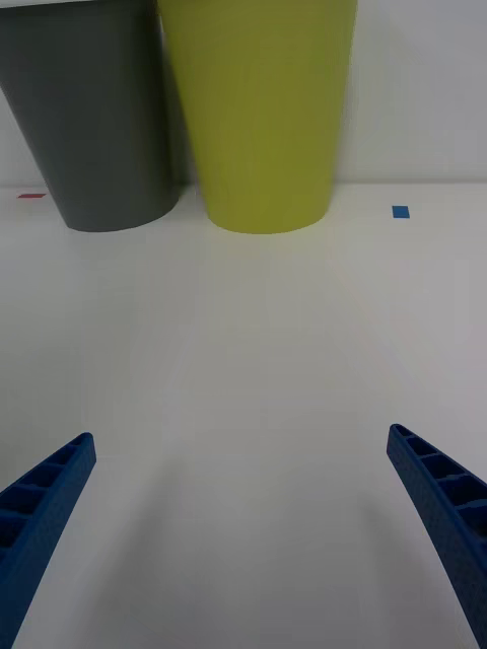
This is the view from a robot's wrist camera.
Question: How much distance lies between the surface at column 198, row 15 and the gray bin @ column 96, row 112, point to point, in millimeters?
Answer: 159 mm

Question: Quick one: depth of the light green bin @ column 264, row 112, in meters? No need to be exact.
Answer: 0.37 m

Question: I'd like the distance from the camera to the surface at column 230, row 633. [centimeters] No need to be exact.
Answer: 18 cm

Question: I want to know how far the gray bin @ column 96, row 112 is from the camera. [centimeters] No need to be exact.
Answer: 43 cm

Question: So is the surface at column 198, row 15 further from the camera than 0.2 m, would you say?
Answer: yes

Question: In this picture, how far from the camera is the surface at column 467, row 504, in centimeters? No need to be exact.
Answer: 10 cm

